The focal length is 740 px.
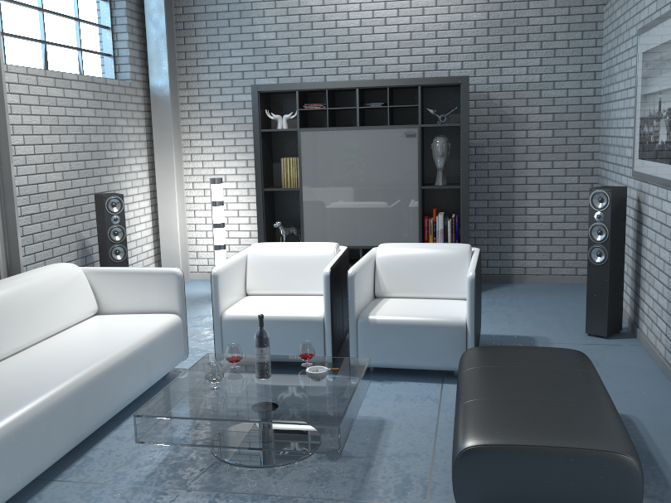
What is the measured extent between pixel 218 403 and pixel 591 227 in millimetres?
3032

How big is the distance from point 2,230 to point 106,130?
201 centimetres

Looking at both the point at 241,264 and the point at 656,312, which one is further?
the point at 241,264

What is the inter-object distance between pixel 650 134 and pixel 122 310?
3.56 metres

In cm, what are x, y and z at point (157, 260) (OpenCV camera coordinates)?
(-182, 9, 750)

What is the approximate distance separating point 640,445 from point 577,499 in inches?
36.6

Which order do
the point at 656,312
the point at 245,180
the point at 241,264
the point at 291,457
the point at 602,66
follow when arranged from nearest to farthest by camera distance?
the point at 291,457, the point at 656,312, the point at 241,264, the point at 602,66, the point at 245,180

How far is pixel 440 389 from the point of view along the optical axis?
4.20 m

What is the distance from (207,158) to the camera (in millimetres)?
7435

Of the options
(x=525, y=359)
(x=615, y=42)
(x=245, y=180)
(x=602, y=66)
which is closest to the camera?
(x=525, y=359)

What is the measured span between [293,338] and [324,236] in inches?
91.0

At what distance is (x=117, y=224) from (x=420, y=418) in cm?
305

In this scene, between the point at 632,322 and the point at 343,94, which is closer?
the point at 632,322

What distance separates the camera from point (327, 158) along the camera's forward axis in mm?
6615

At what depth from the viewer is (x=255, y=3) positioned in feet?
23.3

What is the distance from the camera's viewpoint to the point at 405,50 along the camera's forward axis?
6911 mm

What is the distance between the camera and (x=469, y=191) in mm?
7010

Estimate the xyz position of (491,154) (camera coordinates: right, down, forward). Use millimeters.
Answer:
(1464, -911, 6917)

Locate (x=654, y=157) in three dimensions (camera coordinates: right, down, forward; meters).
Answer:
(1.99, -0.58, 4.60)

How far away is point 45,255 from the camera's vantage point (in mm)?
5543

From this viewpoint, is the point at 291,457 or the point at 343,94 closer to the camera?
the point at 291,457

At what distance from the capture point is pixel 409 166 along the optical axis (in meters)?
6.49

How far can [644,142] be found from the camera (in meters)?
4.87
